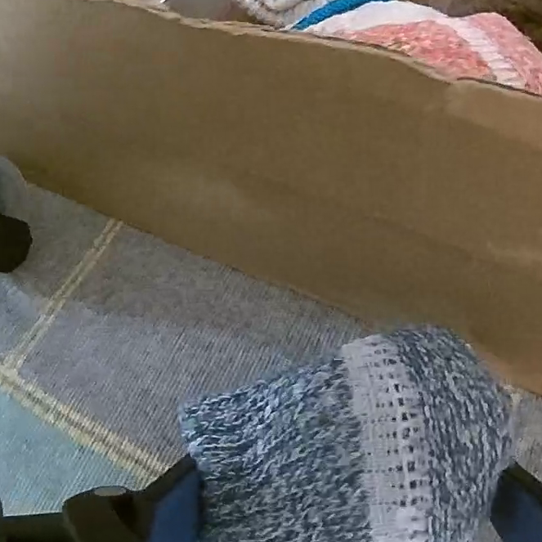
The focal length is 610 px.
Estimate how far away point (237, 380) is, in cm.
17.7
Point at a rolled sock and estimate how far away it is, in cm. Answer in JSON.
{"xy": [348, 459], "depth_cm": 11.4}
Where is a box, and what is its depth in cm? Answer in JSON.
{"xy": [374, 172], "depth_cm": 11.4}
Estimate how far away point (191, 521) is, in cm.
11.4
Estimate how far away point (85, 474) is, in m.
0.16
